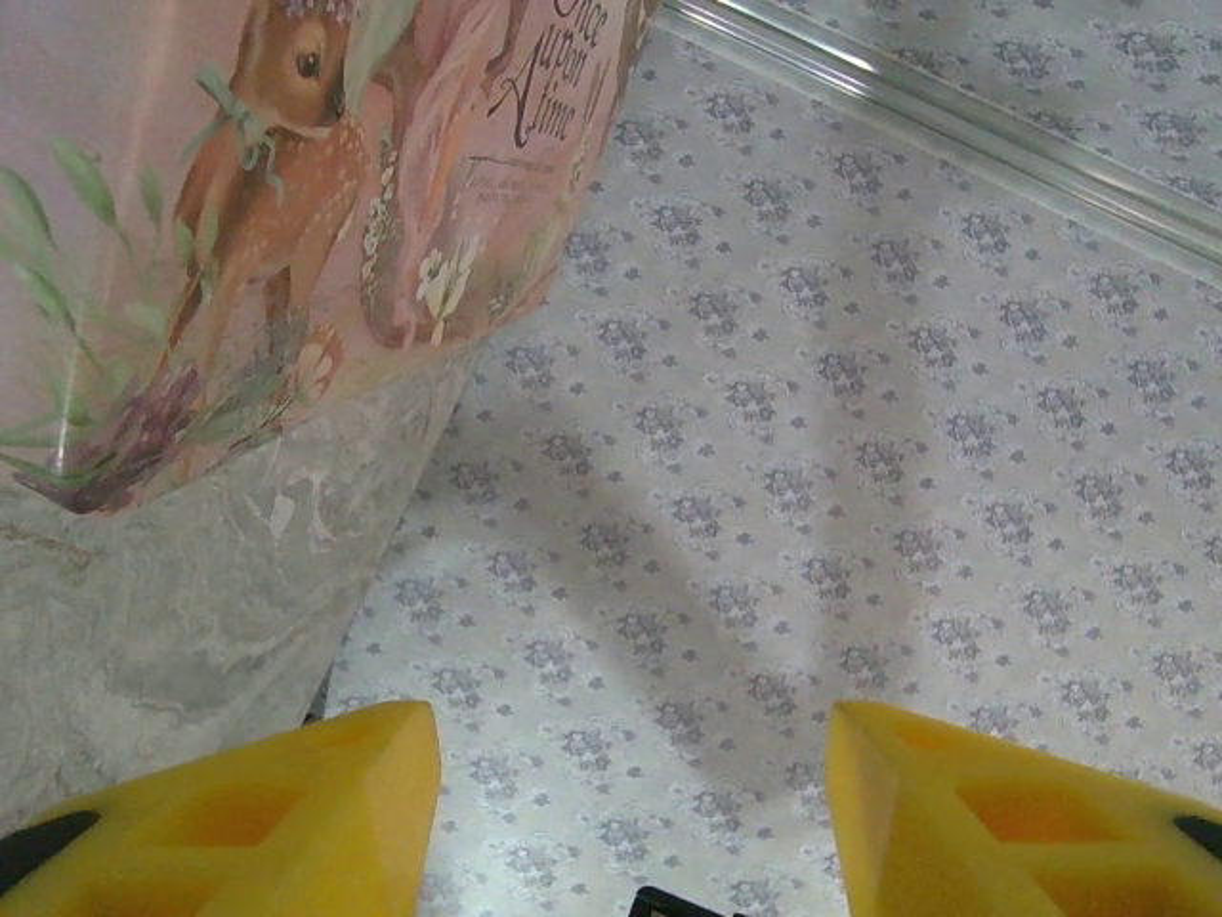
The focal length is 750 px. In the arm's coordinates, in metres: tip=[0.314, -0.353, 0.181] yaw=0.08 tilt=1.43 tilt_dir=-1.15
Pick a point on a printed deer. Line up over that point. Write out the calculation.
Printed deer: at (281, 220)
Going straight down, the gripper lands at: (51, 491)
Offset right in the picture ≈ 0.042 m
Offset up in the picture ≈ -0.022 m, after correcting for the viewing angle (in raw pixels, the point is above the landing spot)
Picture right, in the arm's axes = (cos(yaw), sin(yaw)) = (cos(0.08), sin(0.08)) = (0.997, 0.080)
Picture up, in the arm's axes = (-sin(yaw), cos(yaw)) = (-0.080, 0.997)
Move = offset right × picture right + offset up × picture up = 0.042 × (0.997, 0.080) + (-0.022) × (-0.080, 0.997) = (0.044, -0.019) m
Goal = tip + move = (0.314, -0.353) + (0.044, -0.019) = (0.358, -0.372) m
Distance to move = √(0.044² + (-0.019)²) = 0.048 m
Already lined up (within 0.02 m)? 0.048 ≥ 0.02, so no
